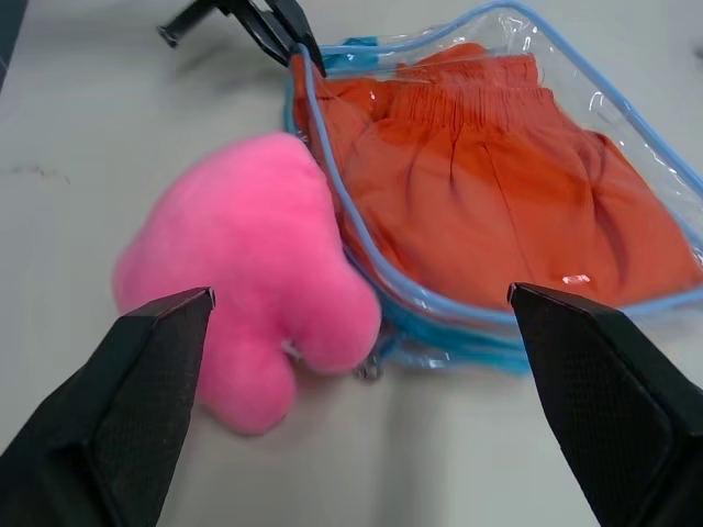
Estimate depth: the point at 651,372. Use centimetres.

roughly 6.2 cm

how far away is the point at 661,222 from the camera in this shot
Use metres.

roughly 0.200 m

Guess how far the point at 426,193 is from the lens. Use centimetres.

roughly 19.5 cm

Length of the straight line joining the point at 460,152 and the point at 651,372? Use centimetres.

roughly 17.4 cm

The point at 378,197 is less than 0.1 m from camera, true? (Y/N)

N

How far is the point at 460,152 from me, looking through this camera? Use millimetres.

roughly 219 mm

